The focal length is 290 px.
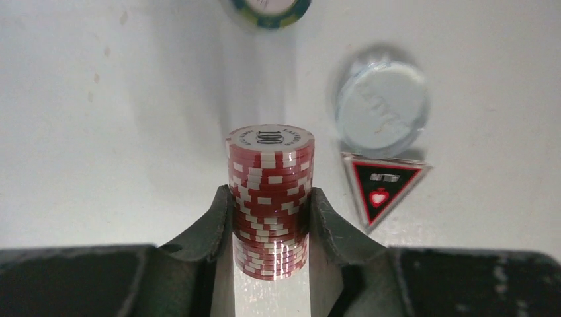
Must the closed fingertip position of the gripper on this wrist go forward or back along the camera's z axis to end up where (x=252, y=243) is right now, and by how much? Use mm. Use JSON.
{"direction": "back", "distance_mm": 73}

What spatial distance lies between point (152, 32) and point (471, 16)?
19.3cm

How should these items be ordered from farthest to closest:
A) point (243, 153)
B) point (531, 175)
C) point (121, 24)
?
point (531, 175) → point (121, 24) → point (243, 153)

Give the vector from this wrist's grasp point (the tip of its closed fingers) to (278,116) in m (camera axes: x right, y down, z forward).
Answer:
(0.000, -0.044, 0.029)

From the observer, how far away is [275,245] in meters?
0.123

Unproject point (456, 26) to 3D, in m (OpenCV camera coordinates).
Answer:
(0.111, -0.085, 0.180)

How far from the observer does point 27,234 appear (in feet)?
0.573

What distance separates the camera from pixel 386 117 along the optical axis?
189 millimetres

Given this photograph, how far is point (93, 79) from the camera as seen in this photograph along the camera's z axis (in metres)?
0.151

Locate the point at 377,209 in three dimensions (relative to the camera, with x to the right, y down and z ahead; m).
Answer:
(0.071, 0.037, 0.212)

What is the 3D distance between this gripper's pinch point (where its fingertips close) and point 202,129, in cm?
6.2

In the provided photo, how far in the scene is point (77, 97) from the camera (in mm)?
153

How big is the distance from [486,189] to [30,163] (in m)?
0.323

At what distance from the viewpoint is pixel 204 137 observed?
0.174 metres

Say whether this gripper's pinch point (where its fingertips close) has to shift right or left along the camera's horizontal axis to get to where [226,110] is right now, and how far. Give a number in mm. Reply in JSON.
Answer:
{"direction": "left", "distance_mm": 31}

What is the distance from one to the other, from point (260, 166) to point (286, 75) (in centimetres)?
7.8

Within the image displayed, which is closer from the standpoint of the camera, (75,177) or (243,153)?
(243,153)

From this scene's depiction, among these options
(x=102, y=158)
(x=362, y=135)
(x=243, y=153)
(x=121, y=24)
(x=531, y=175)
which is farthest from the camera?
(x=531, y=175)

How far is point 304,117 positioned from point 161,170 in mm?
96

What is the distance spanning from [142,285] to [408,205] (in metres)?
0.227

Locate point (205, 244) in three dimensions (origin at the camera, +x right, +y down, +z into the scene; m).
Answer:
(-0.021, 0.023, 0.076)

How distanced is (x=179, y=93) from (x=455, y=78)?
7.11 inches

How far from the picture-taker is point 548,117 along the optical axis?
0.724 feet

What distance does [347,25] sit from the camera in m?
0.167

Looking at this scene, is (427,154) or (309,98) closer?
(309,98)

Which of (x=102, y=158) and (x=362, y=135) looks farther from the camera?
(x=362, y=135)

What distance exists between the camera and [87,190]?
0.564 feet
